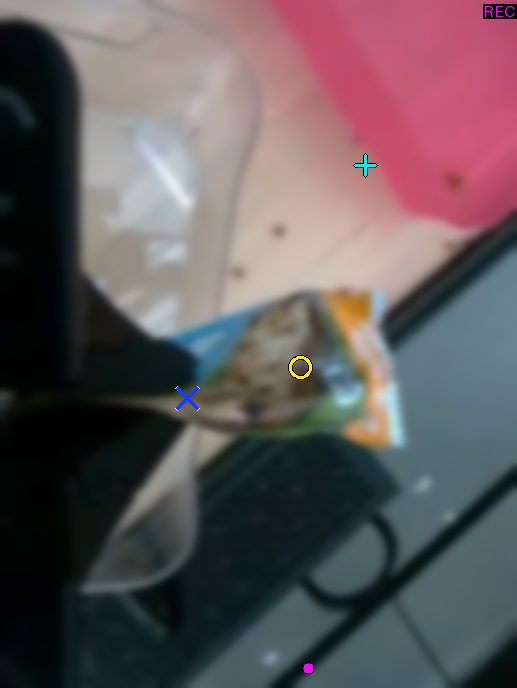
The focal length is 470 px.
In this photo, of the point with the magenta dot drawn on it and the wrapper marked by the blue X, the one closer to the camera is the wrapper marked by the blue X.
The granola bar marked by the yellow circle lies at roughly 104 mm from the camera.
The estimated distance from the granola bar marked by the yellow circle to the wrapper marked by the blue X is 26 mm.
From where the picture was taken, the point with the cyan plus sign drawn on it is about 322 mm away.
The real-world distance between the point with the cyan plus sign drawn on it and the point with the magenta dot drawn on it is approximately 1663 mm.
